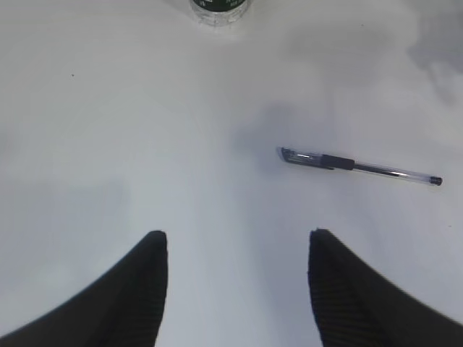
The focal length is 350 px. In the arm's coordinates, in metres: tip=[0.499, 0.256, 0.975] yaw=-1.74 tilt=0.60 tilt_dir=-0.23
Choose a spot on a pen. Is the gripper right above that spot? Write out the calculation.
Pen: at (327, 162)
Spot straight below the gripper: (224, 249)
Error right in the image ≈ 0.094 m
Error up in the image ≈ 0.079 m
Image right, in the arm's axes = (cos(yaw), sin(yaw)) = (cos(-1.74), sin(-1.74)) = (-0.168, -0.986)
Image up, in the arm's axes = (-sin(yaw), cos(yaw)) = (0.986, -0.168)
Move = error right · image right + error up · image up = 0.094 · (-0.168, -0.986) + 0.079 · (0.986, -0.168) = (0.062, -0.106) m
New position = tip + move = (0.499, 0.256) + (0.062, -0.106) = (0.561, 0.150) m
Length of the move = √(0.062² + (-0.106)²) = 0.123 m
Lined up (within 0.02 m)? 0.123 ≥ 0.02, so no
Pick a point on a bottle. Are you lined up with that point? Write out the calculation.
Bottle: at (214, 12)
Spot straight below the gripper: (224, 249)
Error right in the image ≈ -0.013 m
Error up in the image ≈ 0.219 m
Image right, in the arm's axes = (cos(yaw), sin(yaw)) = (cos(-1.74), sin(-1.74)) = (-0.168, -0.986)
Image up, in the arm's axes = (-sin(yaw), cos(yaw)) = (0.986, -0.168)
Move = error right · image right + error up · image up = -0.013 · (-0.168, -0.986) + 0.219 · (0.986, -0.168) = (0.218, -0.024) m
New position = tip + move = (0.499, 0.256) + (0.218, -0.024) = (0.717, 0.232) m
Length of the move = √(0.218² + (-0.024)²) = 0.219 m
Lined up (within 0.02 m)? 0.219 ≥ 0.02, so no
